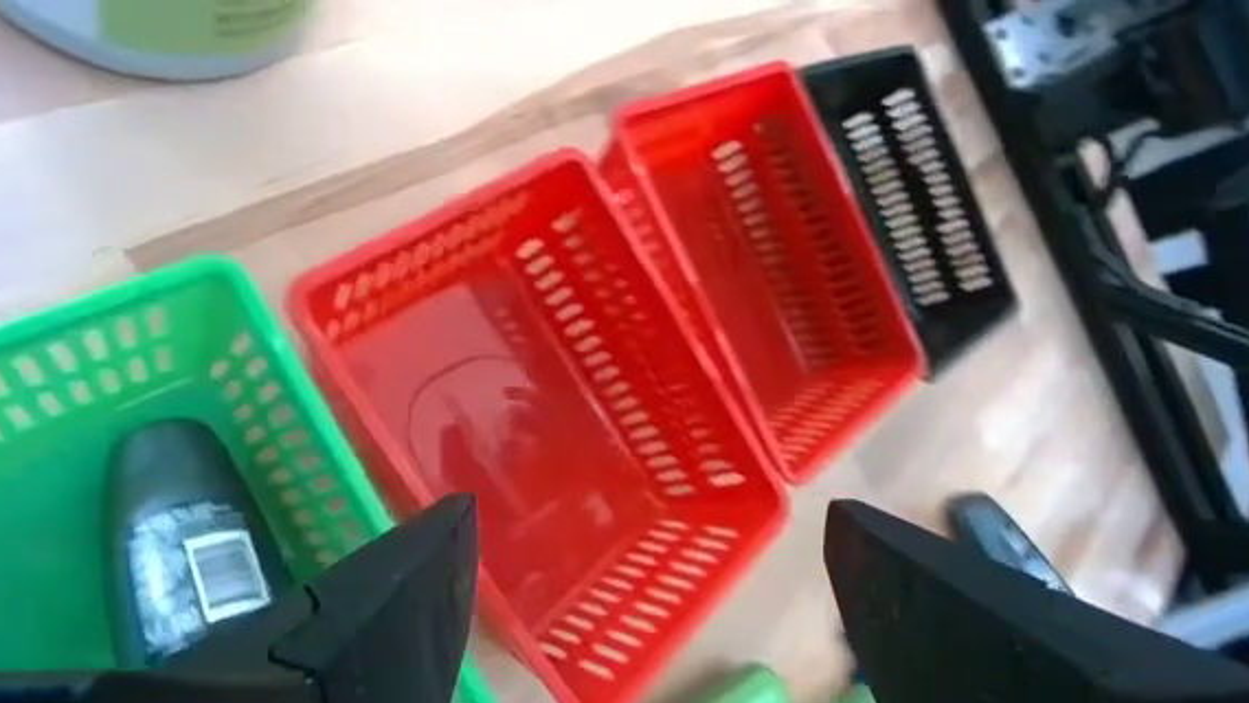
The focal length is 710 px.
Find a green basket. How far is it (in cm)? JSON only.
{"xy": [34, 429], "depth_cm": 18.3}
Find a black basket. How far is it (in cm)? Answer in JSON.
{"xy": [914, 187], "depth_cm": 39.5}
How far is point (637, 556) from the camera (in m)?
0.273
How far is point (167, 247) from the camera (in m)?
0.218
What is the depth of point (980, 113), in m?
0.514
